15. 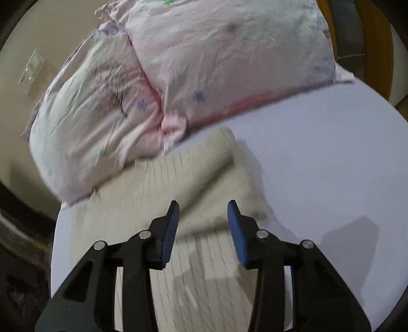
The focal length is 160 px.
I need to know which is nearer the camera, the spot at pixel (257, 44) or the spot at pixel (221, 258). spot at pixel (221, 258)
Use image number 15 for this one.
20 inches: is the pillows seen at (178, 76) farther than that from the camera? No.
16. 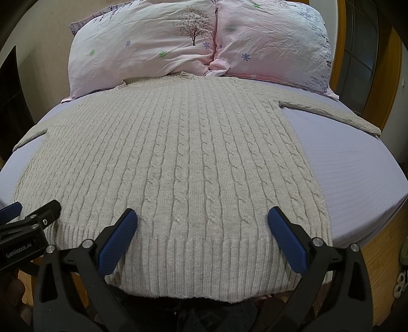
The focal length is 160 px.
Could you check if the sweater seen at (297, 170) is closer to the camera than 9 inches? Yes.
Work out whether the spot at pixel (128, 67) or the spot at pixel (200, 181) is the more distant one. spot at pixel (128, 67)
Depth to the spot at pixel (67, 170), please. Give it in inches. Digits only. 5.6
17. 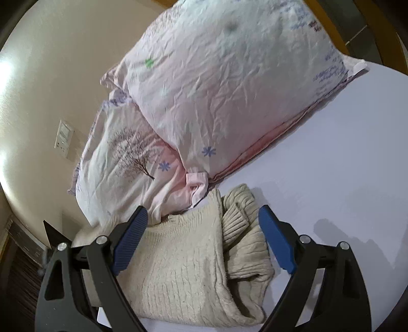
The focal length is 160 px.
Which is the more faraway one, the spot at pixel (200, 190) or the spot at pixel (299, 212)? spot at pixel (200, 190)
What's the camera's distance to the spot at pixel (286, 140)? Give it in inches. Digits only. 10.2
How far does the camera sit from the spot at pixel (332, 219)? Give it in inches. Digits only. 5.0
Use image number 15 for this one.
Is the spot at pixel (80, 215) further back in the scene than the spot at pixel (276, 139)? Yes.
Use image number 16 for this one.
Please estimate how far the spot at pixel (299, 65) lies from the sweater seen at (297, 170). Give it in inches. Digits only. 18.2
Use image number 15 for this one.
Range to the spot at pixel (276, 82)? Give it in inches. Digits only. 10.0
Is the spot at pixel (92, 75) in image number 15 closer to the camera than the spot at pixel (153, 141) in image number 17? Yes.
